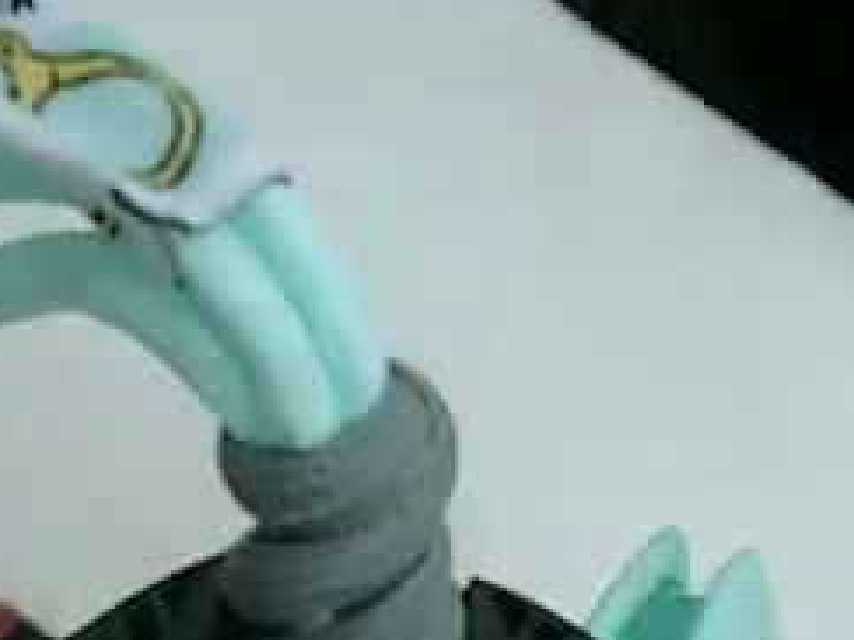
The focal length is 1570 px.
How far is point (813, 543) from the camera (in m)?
0.44
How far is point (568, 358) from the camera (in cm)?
45.9
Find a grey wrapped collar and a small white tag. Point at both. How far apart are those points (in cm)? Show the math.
Grey wrapped collar: pixel (362, 480), depth ≈ 11.6 cm
Small white tag: pixel (1, 57), depth ≈ 10.7 cm
Difference across the image ≈ 3.8 cm
Depth difference = 11.6 − 10.7 = 0.9 cm
Total distance = √(difference across the image² + depth difference²) = √(3.8² + 0.9²) = 3.9 cm
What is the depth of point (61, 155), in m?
0.10
